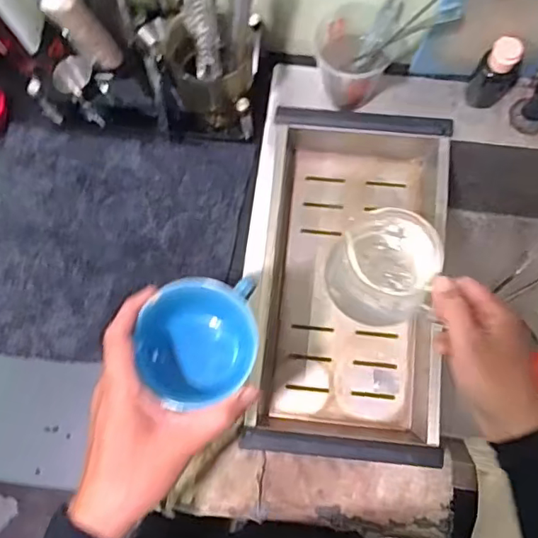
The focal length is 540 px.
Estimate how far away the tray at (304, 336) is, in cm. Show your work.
Endpoints: (361, 111), (337, 457)
True size ≈ 39.3 cm
Size in pixels = √((361 - 337)² + (457 - 111)²) = 347 px
Depth = focal length × true size / size in pixels = 540 × 39.3 / 347 = 61.2 cm
